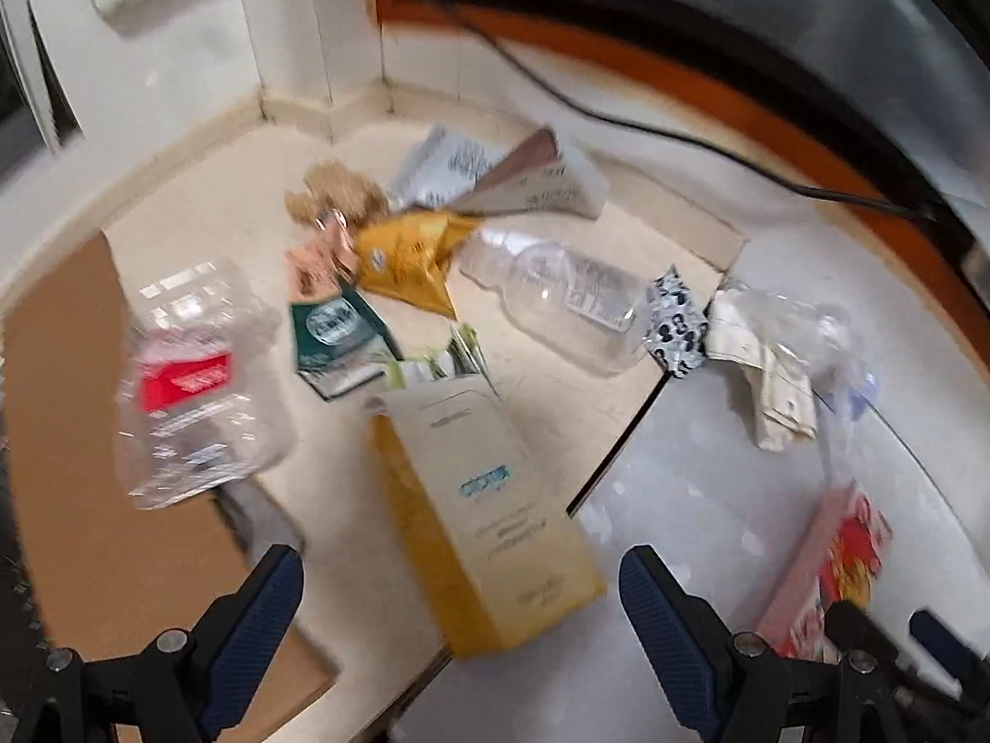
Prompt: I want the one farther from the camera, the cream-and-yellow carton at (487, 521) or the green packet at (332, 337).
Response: the green packet

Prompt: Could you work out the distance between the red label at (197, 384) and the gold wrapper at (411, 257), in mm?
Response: 135 millimeters

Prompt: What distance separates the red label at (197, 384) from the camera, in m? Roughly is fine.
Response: 0.21 meters

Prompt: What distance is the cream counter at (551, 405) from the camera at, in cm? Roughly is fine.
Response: 23 centimeters

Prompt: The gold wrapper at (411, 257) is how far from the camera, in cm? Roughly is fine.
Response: 23 centimeters

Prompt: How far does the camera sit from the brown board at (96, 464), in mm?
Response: 210 millimeters

